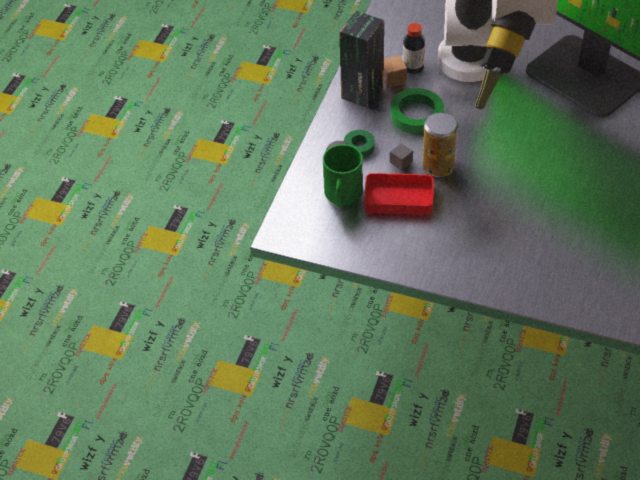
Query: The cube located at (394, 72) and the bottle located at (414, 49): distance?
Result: approximately 0.07 m
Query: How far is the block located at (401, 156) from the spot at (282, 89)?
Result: approximately 1.22 m
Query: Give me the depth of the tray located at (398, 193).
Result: approximately 2.28 m
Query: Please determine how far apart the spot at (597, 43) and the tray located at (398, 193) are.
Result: approximately 0.55 m
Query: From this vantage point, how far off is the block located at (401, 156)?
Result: approximately 2.30 m
